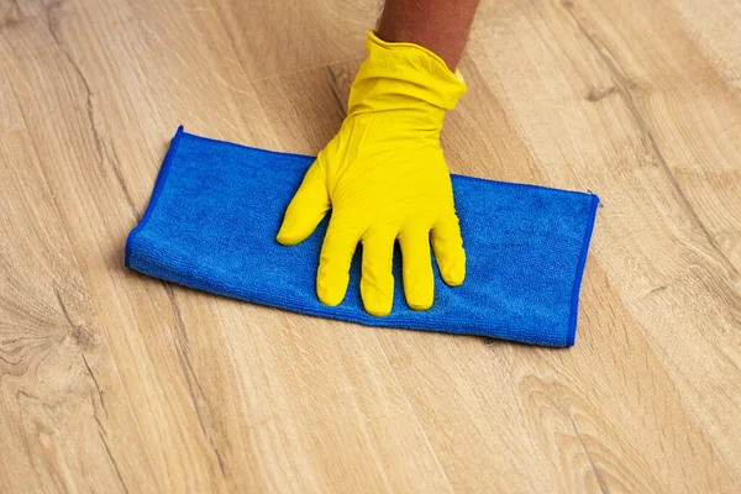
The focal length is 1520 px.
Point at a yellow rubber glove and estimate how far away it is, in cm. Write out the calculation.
Pixel: (385, 183)
Opposite edges: (368, 311), (405, 45)
Size in pixels = sqrt((405 - 368)^2 + (311 - 45)^2) = 269 px
Actual size ≈ 23.9 cm
Depth = focal length * actual size / size in pixels = 1520 * 23.9 / 269 = 135.0 cm
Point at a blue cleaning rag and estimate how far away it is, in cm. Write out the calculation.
Pixel: (248, 261)
Opposite edges: (145, 216), (578, 276)
Size in pixels = sqrt((578 - 145)^2 + (276 - 216)^2) = 437 px
Actual size ≈ 38.4 cm
Depth = focal length * actual size / size in pixels = 1520 * 38.4 / 437 = 133.6 cm
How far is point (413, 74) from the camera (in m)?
1.352
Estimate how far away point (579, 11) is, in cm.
159.5
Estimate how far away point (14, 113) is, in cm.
144.2
